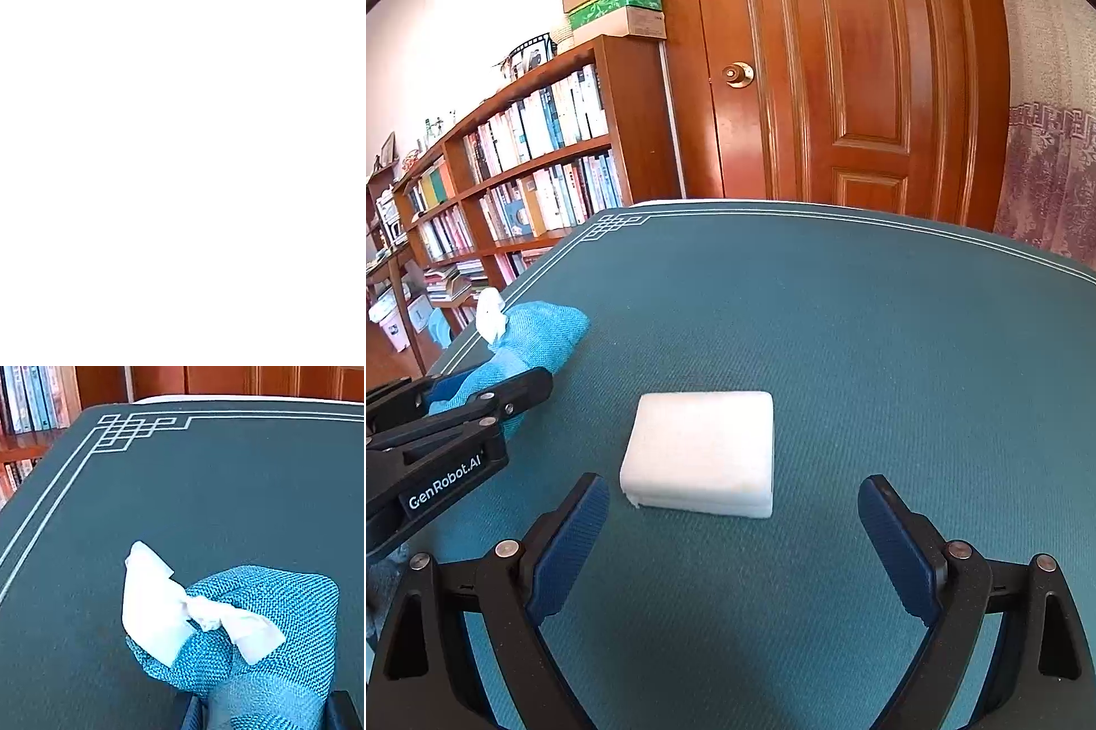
what is distance of pixel (28,704) to the camera
(in centimetres)
15.5
For this image, determine the depth of the teal woven pouch @ (263,693). (in centimetres)
9.9
depth check: pixel (105,676) vs pixel (110,578), which is farther
pixel (110,578)
Estimate how far from the lens pixel (190,457) is. (in centimetres)
29.2
